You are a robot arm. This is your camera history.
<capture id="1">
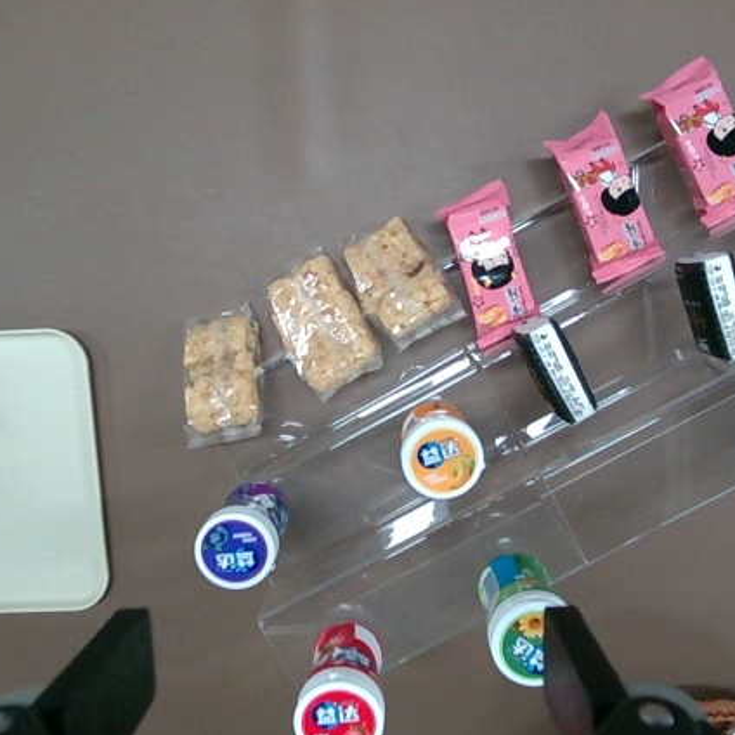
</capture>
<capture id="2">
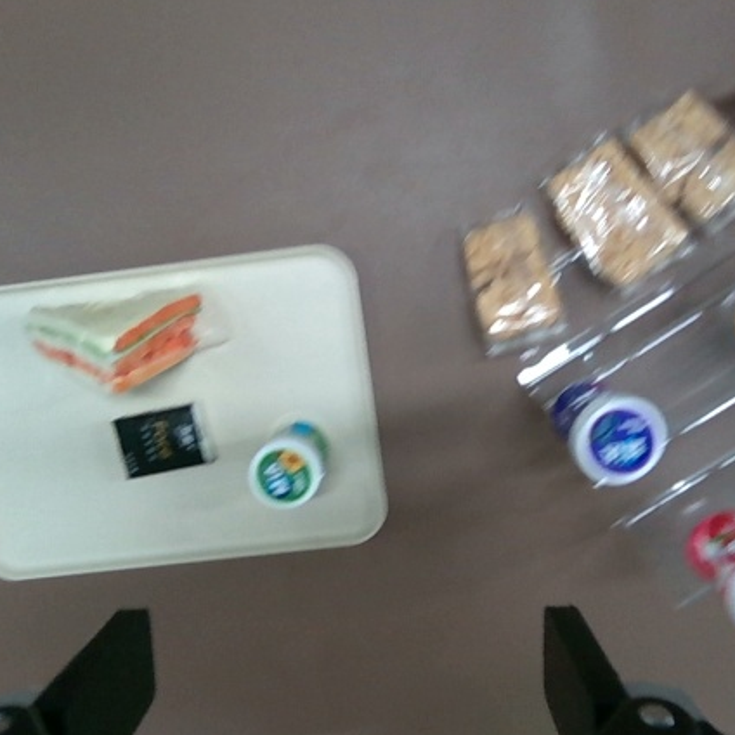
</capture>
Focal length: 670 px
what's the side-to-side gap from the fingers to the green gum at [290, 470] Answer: Left 74 mm.
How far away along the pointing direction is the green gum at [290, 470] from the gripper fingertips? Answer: ~360 mm.
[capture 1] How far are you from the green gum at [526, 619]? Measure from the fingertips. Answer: ~273 mm.
